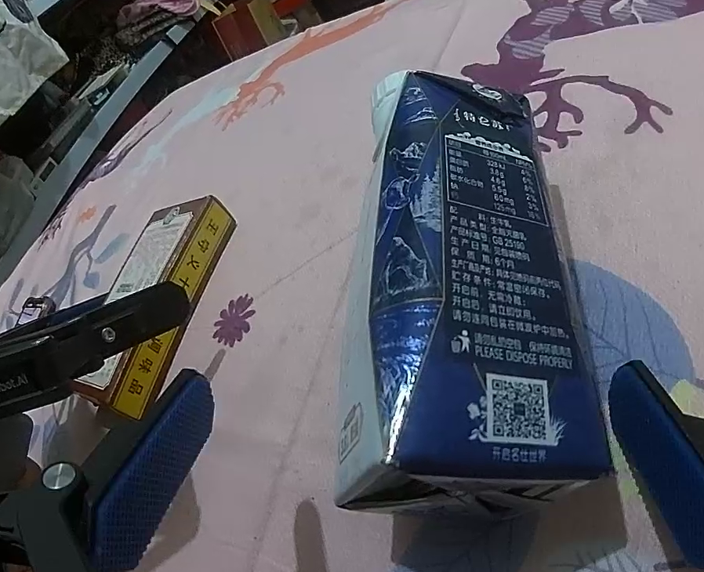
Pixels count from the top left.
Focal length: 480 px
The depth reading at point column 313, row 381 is 168mm.
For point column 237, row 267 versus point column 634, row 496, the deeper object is point column 237, row 267.
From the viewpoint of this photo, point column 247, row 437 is 169mm away.
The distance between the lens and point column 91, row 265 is 370mm.
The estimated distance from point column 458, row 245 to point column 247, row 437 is 116mm.
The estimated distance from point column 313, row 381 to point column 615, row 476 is 104mm.
